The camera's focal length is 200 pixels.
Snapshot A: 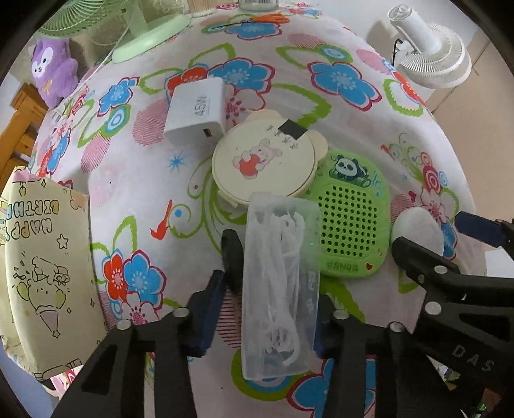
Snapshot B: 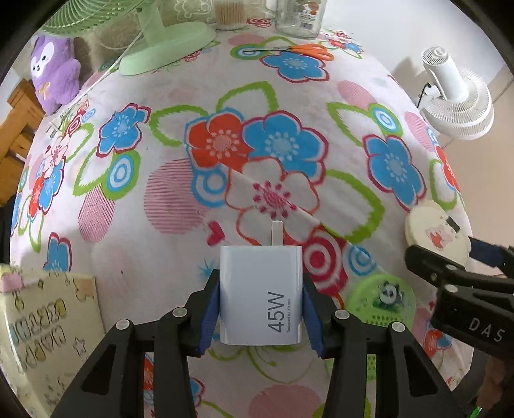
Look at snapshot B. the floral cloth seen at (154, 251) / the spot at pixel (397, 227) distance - 18.5 centimetres
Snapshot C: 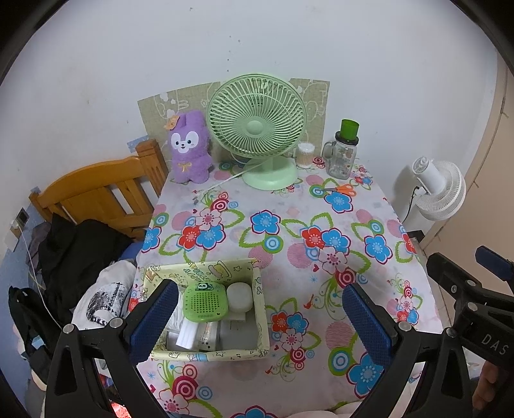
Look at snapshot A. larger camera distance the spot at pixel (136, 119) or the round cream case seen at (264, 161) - The spot at pixel (136, 119)
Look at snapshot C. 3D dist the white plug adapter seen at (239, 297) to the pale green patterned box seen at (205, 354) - 11.6 centimetres
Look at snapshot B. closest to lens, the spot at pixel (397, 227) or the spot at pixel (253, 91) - The spot at pixel (397, 227)
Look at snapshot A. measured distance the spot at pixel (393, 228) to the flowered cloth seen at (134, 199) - 20.6 centimetres
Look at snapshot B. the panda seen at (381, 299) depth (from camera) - 11.8 centimetres
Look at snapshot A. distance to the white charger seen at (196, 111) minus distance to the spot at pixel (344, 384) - 8.3 centimetres
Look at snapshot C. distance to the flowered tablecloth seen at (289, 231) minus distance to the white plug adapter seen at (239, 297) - 14.3 centimetres
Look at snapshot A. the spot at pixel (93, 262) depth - 13.3 centimetres
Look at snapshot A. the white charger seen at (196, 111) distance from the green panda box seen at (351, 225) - 13.7 centimetres
